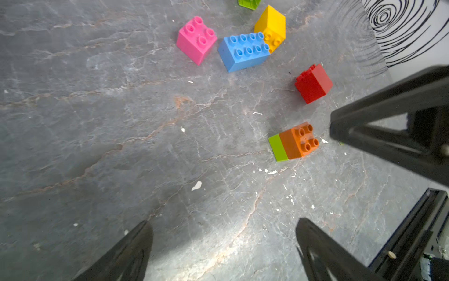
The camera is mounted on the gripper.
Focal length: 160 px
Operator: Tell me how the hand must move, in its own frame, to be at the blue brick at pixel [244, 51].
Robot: The gripper should go 26mm right, 93mm up and 158mm forward.
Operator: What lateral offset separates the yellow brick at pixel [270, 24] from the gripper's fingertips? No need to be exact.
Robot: Probably 63mm right.
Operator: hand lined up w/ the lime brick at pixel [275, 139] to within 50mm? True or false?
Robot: False
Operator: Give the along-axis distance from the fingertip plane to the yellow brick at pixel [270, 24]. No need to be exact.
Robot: 190mm in the pointing direction.
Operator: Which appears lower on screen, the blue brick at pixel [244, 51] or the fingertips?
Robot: The fingertips are lower in the image.
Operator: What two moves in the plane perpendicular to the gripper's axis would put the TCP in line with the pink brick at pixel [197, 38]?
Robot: The sideways and vertical offset from the gripper's axis to the pink brick at pixel [197, 38] is 27mm left and 103mm up.
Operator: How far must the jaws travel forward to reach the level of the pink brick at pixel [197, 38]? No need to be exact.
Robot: Around 133mm forward.
